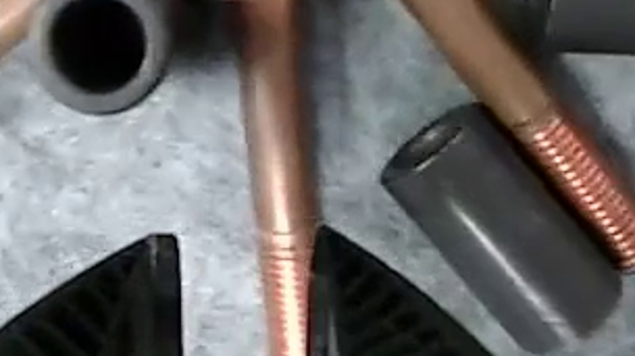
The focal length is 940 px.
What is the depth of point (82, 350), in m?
0.109
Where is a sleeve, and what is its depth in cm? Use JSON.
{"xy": [100, 42], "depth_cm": 14.1}
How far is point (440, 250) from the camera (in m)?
0.146
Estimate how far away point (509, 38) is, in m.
0.140
